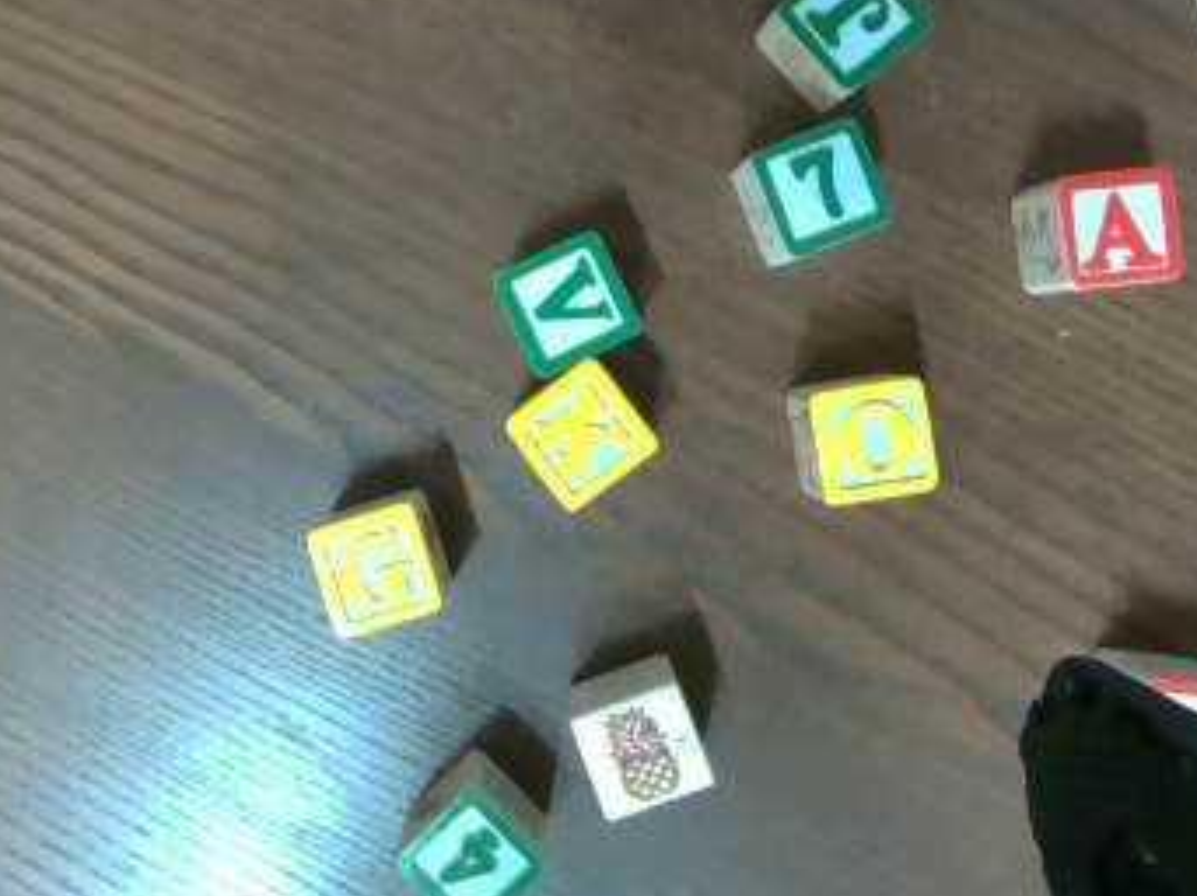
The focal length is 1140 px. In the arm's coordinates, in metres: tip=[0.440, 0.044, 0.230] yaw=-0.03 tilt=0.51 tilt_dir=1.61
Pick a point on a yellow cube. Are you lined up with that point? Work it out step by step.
Yellow cube: at (586, 442)
Where the gripper would land: (495, 480)
Gap right in the picture ~ 0.024 m
Gap up in the picture ~ 0.013 m
Picture right, in the arm's axes = (cos(yaw), sin(yaw)) = (cos(-0.03), sin(-0.03)) = (1.000, -0.030)
Picture up, in the arm's axes = (-sin(yaw), cos(yaw)) = (0.030, 1.000)
Move = gap right * picture right + gap up * picture up = 0.024 * (1.000, -0.030) + 0.013 * (0.030, 1.000) = (0.024, 0.012) m
Goal = tip + move = (0.440, 0.044) + (0.024, 0.012) = (0.464, 0.056) m
Length of the move = sqrt(0.024**2 + 0.012**2) = 0.027 m
Lined up (within 0.02 m)? 0.027 >= 0.02, so no
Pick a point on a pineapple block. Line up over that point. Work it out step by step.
Pineapple block: at (635, 726)
Where the gripper would land: (495, 480)
Gap right in the picture ~ 0.037 m
Gap up in the picture ~ -0.061 m
Picture right, in the arm's axes = (cos(yaw), sin(yaw)) = (cos(-0.03), sin(-0.03)) = (1.000, -0.030)
Picture up, in the arm's axes = (-sin(yaw), cos(yaw)) = (0.030, 1.000)
Move = gap right * picture right + gap up * picture up = 0.037 * (1.000, -0.030) + (-0.061) * (0.030, 1.000) = (0.035, -0.062) m
Goal = tip + move = (0.440, 0.044) + (0.035, -0.062) = (0.475, -0.018) m
Length of the move = sqrt(0.035**2 + (-0.062)**2) = 0.071 m
Already lined up (within 0.02 m)? 0.071 >= 0.02, so no
